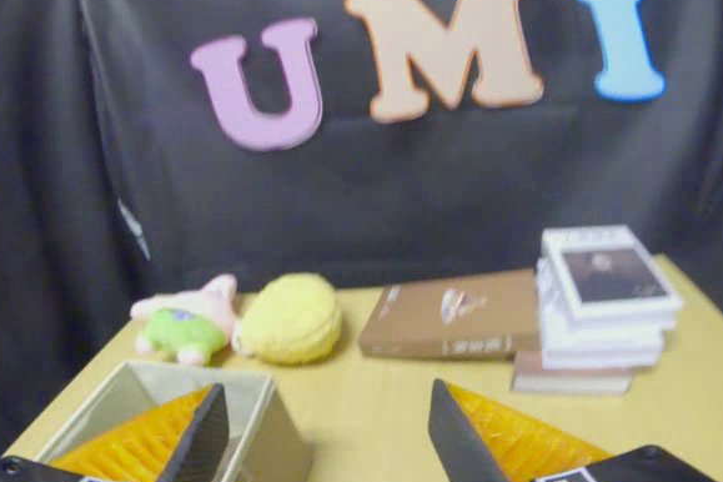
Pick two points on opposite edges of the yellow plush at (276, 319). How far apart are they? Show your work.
True span ≈ 15.9 cm
Endpoints: (240, 319), (341, 319)
Span in the image = 341 − 240 = 101 px
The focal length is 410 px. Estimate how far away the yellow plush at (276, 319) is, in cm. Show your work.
Depth = focal length × true span / span in the image = 410 × 15.9 / 101 = 64.5 cm
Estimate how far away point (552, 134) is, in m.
0.782
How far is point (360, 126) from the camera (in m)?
0.886
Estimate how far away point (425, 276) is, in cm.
100.5
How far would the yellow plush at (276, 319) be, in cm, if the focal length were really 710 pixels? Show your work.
Depth = focal length × true span / span in the image = 710 × 15.9 / 101 = 111.8 cm
